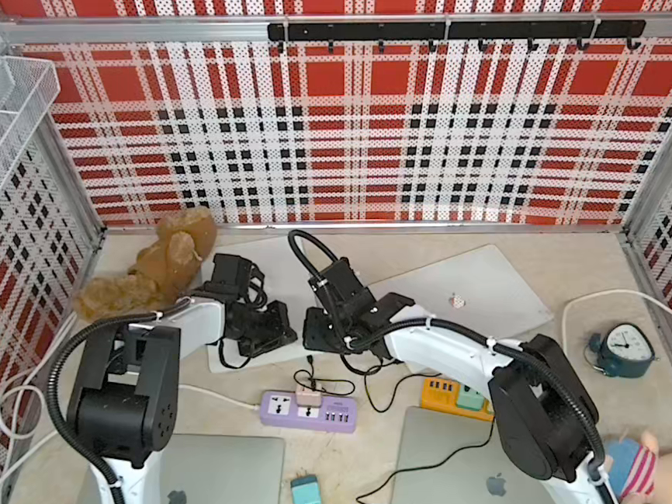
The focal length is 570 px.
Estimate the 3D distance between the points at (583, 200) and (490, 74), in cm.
39.7
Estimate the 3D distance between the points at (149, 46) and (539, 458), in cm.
86.3
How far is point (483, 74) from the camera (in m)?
1.010
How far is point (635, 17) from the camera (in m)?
0.896
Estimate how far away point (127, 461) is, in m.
0.578
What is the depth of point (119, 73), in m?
0.987
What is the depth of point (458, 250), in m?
1.187
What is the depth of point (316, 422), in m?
0.923
